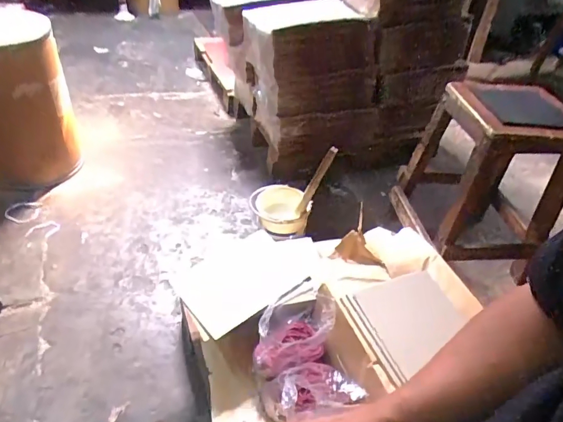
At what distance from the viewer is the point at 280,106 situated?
163.4cm

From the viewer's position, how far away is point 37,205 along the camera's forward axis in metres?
1.50

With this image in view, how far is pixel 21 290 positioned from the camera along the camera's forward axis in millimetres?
1250

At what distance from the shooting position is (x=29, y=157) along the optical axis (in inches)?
66.08

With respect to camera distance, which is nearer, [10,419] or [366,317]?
[366,317]

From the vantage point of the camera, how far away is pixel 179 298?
48.66 inches

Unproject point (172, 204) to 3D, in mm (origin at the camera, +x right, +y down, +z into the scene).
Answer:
(-418, -23, 1559)

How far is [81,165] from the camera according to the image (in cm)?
175.3

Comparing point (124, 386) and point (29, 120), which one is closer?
point (124, 386)

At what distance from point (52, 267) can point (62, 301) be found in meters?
0.15

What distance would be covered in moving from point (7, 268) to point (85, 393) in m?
0.55

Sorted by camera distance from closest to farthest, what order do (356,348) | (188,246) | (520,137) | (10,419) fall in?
1. (356,348)
2. (10,419)
3. (520,137)
4. (188,246)

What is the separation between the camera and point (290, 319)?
0.95 m

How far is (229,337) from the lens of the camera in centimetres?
93.3

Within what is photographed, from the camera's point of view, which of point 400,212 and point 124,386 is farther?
point 400,212

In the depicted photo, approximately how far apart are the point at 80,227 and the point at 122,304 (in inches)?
14.96

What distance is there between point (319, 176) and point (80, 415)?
0.88m

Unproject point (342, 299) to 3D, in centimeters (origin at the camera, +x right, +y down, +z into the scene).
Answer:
(13.4, 19.5, 89.7)

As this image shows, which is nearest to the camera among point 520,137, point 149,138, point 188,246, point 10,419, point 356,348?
point 356,348

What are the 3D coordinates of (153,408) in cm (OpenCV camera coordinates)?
(-32.0, 49.4, 102.1)

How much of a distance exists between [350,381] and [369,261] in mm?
298

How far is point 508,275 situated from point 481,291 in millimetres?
110

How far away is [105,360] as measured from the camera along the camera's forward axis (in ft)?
3.65
